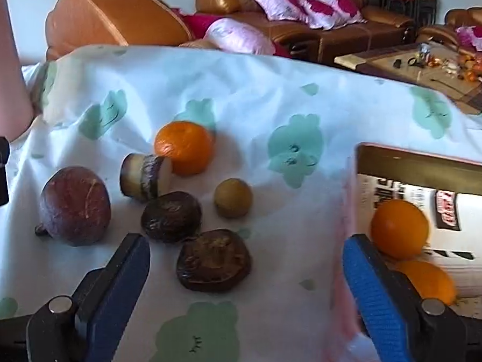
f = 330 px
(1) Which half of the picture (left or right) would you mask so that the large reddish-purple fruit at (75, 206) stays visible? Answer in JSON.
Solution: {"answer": "right"}
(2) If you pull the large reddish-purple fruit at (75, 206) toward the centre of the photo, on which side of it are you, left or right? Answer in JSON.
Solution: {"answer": "right"}
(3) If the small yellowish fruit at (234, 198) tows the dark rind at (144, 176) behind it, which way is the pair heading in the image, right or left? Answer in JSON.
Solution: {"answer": "right"}
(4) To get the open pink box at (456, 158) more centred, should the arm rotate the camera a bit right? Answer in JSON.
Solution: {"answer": "yes"}
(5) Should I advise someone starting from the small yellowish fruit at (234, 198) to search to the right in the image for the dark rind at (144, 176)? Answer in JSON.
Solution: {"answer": "no"}
